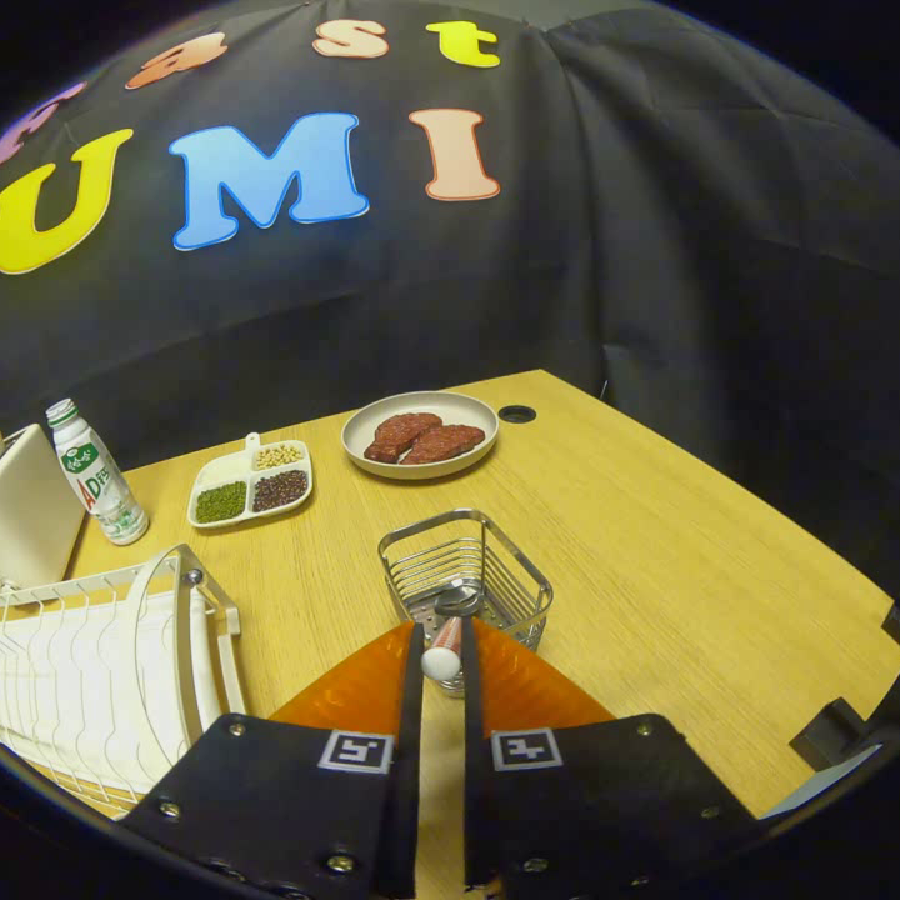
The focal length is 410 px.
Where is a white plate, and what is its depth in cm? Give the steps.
Pixel: (464, 410)
Opposite edges: (341, 435), (496, 435)
Size in pixels = 496 - 341 = 155 px
Actual size ≈ 19.4 cm
Distance = focal length × actual size / size in pixels = 410 × 19.4 / 155 = 51.3 cm
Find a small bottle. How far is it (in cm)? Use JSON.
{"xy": [130, 523], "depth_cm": 35.7}
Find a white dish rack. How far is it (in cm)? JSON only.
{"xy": [146, 651], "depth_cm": 23.2}
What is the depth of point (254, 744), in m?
0.057
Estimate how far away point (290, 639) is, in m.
0.271
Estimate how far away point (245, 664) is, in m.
0.248
